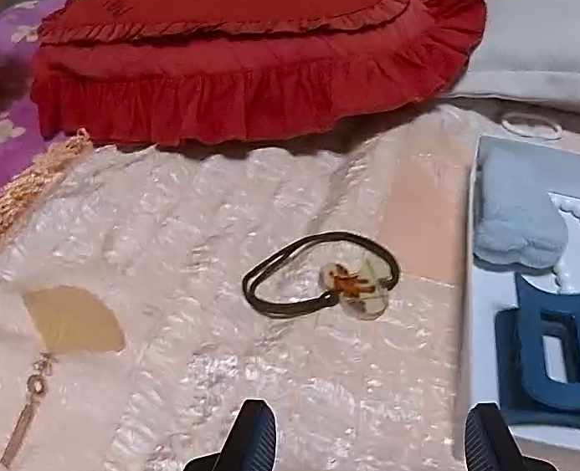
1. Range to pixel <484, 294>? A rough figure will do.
Somewhere near 25 centimetres.
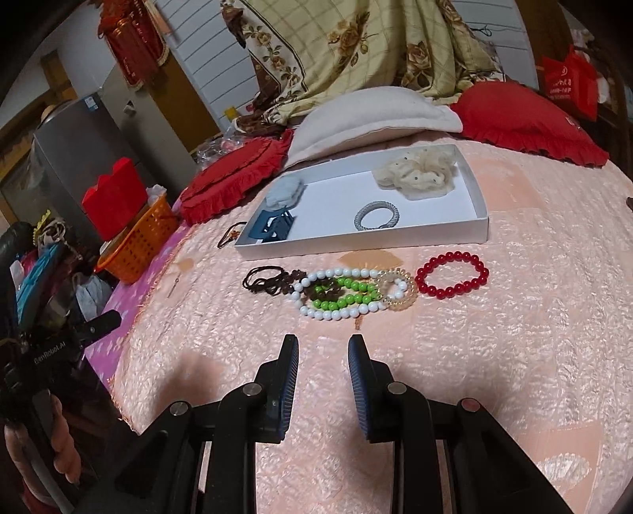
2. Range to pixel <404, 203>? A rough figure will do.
Somewhere near 31 centimetres.
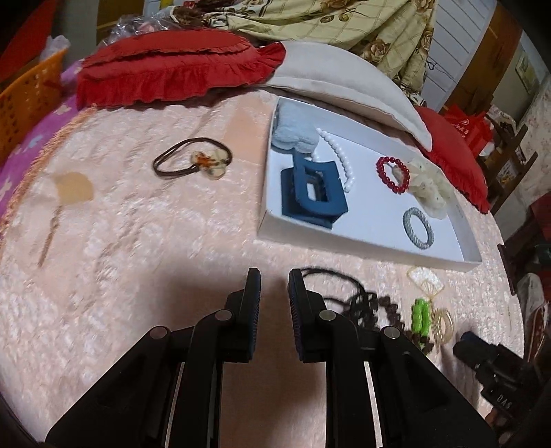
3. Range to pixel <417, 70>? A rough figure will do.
Somewhere near 61 centimetres.
